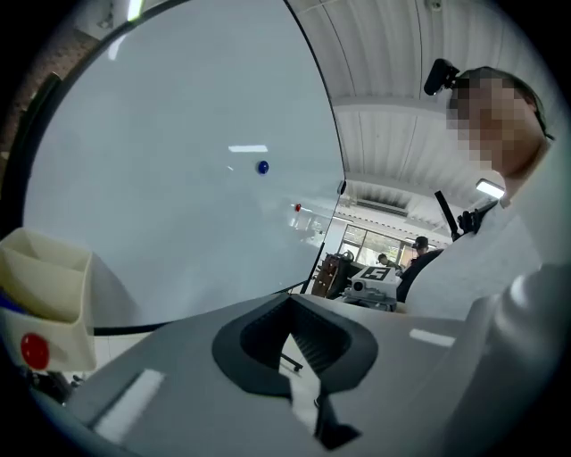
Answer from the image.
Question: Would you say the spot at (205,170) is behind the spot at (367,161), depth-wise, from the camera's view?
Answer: No

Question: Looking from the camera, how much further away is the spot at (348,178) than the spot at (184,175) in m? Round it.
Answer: 2.6 meters

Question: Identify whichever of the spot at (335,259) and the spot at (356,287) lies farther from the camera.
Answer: The spot at (335,259)

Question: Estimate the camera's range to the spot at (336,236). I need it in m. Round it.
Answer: 5.1 meters

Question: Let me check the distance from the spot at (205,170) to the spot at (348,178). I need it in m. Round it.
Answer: 3.2 meters

